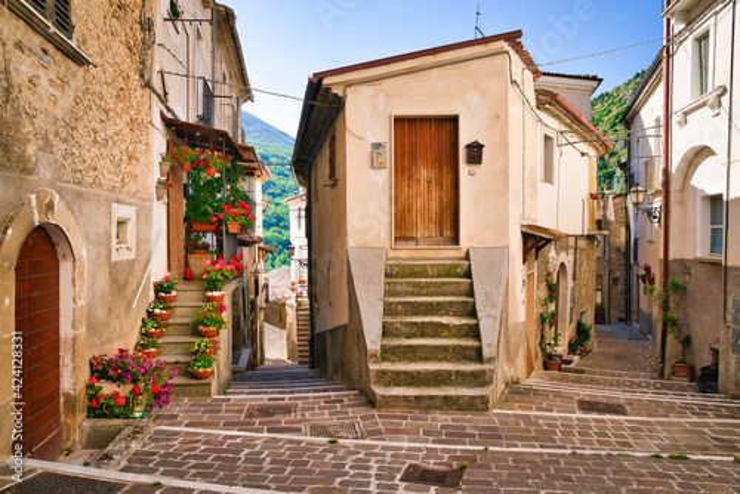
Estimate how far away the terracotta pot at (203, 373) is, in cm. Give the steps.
Edge pixels: (189, 371), (214, 368)
Actual size ~ 34.3 cm
Size in the image = sqrt((214 - 189)**2 + (371 - 368)**2) = 25 px
Focal length ~ 520 px
Distance = focal length * actual size / size in the image = 520 * 34.3 / 25 = 713.4 cm
